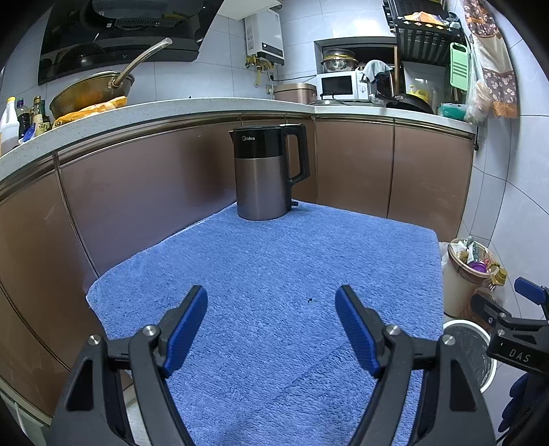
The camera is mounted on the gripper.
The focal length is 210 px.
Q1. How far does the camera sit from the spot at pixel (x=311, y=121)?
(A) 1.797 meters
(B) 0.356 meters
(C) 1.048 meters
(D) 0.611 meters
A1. C

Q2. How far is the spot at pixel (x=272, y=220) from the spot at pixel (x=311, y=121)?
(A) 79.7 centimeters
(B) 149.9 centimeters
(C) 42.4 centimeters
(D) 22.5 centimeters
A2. A

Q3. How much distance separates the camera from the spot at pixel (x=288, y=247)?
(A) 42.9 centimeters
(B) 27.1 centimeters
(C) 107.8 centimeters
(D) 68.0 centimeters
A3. A

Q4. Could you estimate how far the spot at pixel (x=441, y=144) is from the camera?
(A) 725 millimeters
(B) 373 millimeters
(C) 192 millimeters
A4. A

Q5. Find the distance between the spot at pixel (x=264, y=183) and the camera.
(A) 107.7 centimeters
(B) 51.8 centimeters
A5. B

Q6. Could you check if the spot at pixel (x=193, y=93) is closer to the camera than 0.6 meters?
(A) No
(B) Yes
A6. A

